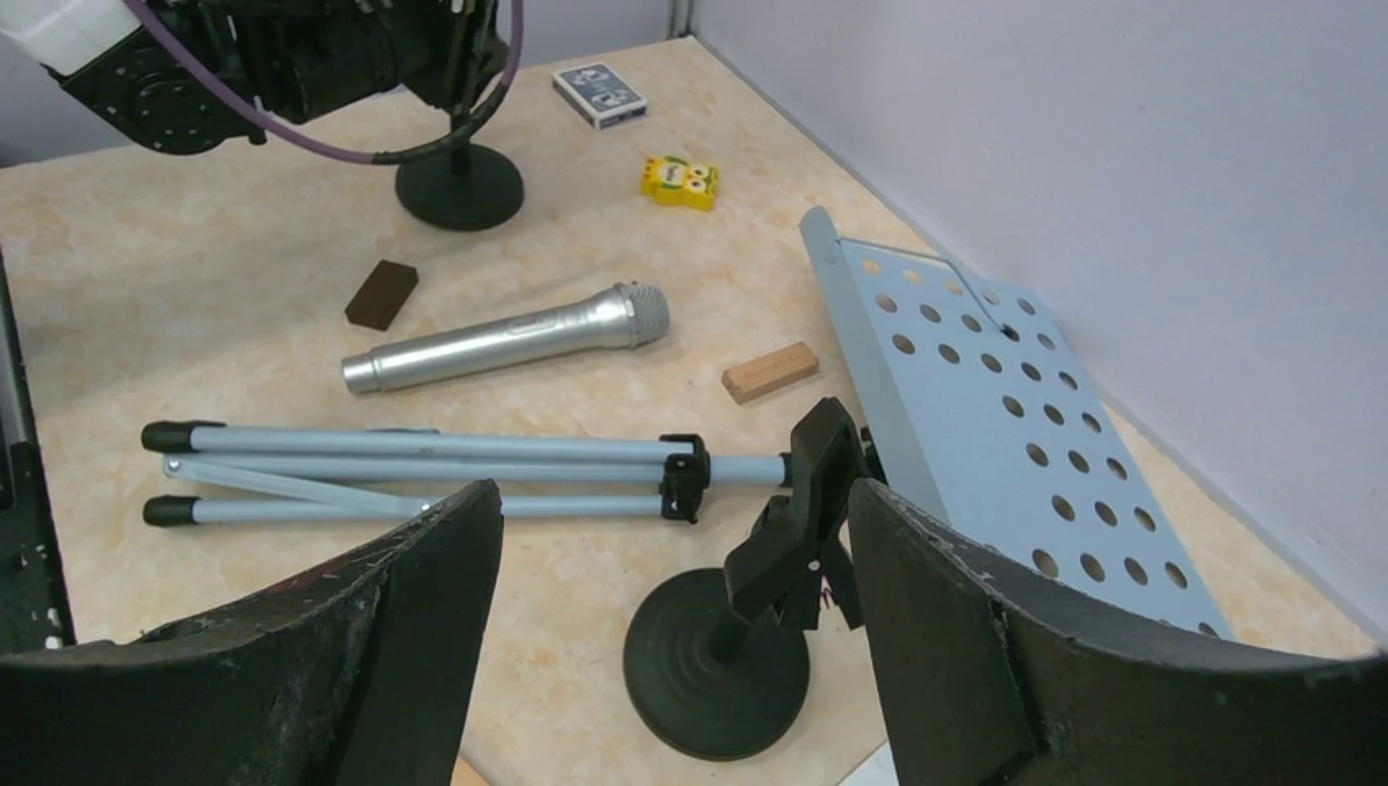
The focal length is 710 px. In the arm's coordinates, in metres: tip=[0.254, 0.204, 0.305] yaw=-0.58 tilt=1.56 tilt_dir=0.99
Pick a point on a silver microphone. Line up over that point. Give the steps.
Silver microphone: at (619, 320)
Going straight down, the gripper lands at: (595, 784)
Gap right in the picture: about -0.010 m (as if seen from straight overhead; perspective puts the point's pixel right of the landing spot)
Gap up in the picture: about 0.297 m
Picture right, in the arm's axes = (cos(yaw), sin(yaw)) = (cos(-0.58), sin(-0.58)) = (0.836, -0.548)
Picture up, in the arm's axes = (-sin(yaw), cos(yaw)) = (0.548, 0.836)
Move = gap right * picture right + gap up * picture up = -0.010 * (0.836, -0.548) + 0.297 * (0.548, 0.836) = (0.154, 0.254) m
Target = tip + move = (0.254, 0.204) + (0.154, 0.254) = (0.408, 0.458) m
Length of the move = sqrt(0.154^2 + 0.254^2) = 0.297 m
Lined up to begin with (within 0.02 m)? 0.297 >= 0.02, so no
